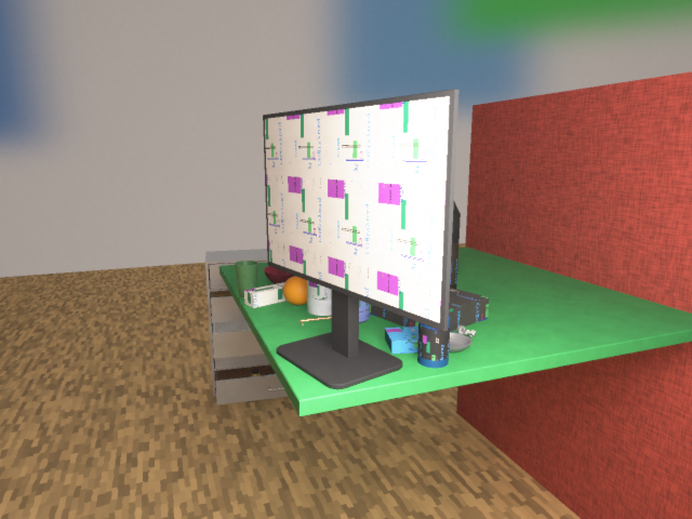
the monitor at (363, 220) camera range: 0.8 m.
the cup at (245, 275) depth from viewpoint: 1.4 m.
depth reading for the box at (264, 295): 1.3 m.
